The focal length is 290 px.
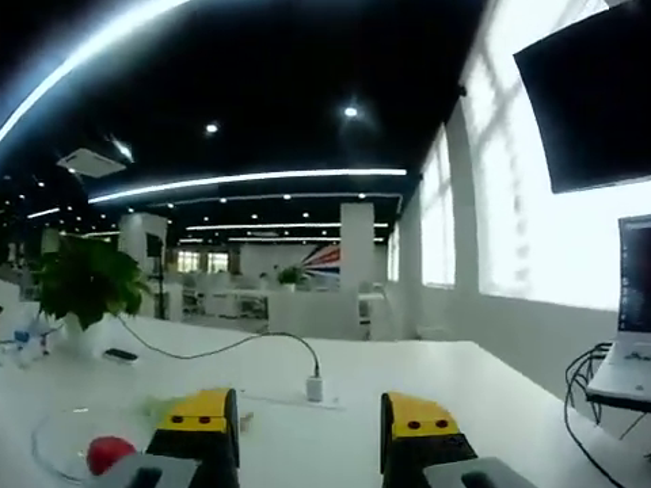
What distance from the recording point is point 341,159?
4.230 meters

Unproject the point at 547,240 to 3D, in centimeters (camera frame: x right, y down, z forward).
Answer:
(107.1, -3.2, 108.8)

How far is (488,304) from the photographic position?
1.727 m

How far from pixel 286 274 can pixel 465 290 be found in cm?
267.8

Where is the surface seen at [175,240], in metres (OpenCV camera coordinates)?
(-3.112, -0.100, 5.409)

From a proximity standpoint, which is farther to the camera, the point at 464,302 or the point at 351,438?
the point at 464,302

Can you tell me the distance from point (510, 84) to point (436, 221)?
7.677ft

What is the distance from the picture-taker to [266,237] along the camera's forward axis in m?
5.545

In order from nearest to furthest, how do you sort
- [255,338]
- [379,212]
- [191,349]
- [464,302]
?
1. [191,349]
2. [255,338]
3. [464,302]
4. [379,212]

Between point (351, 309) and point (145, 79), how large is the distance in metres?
2.997

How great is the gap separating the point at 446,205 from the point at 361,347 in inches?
100.36

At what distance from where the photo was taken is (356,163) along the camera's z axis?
4314 mm

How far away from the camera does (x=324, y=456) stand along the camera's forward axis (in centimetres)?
32.4

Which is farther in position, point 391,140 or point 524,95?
point 391,140

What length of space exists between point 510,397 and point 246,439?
0.530 m

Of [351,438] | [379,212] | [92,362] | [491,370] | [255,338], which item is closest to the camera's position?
[351,438]

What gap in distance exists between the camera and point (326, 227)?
223.14 inches

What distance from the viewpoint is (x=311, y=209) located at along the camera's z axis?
5.764m

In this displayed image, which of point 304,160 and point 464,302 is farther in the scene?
point 304,160

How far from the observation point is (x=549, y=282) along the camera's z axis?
1.042m

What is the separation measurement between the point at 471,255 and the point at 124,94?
3895 mm

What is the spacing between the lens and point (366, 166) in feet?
14.304

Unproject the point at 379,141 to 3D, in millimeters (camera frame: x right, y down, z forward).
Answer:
(732, -1408, 3723)
